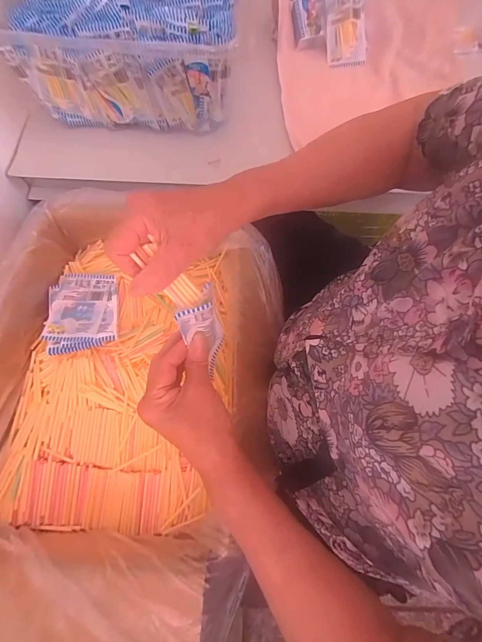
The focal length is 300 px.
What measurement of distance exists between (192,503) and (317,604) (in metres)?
0.169

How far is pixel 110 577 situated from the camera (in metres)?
0.271

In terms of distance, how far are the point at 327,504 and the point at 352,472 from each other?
3.19 inches

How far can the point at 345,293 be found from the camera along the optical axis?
27.5 centimetres

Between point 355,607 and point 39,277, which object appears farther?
point 39,277

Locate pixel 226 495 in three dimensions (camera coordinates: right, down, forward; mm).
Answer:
(-12, 142, 244)

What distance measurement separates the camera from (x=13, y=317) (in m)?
0.357

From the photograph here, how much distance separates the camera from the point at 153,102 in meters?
0.423

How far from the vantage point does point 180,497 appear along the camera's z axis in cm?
34.3

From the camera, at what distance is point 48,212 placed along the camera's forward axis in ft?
1.270

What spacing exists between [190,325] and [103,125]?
15.60 inches

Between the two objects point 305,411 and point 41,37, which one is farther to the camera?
point 41,37

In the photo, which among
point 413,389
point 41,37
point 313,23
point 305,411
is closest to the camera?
point 413,389

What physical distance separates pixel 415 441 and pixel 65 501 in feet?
1.245

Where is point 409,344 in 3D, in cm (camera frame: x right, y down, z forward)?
(11.4, 1.6, 20.3)

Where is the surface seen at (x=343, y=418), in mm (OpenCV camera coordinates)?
(79, 75, 232)

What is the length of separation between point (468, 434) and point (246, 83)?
47.7 centimetres

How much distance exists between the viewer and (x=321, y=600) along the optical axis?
21.1 cm

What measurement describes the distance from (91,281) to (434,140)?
420 mm

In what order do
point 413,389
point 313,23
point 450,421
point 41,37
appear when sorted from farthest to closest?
point 313,23
point 41,37
point 413,389
point 450,421

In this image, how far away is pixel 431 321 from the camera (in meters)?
0.197

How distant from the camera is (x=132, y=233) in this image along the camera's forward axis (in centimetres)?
22.6

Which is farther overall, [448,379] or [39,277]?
[39,277]
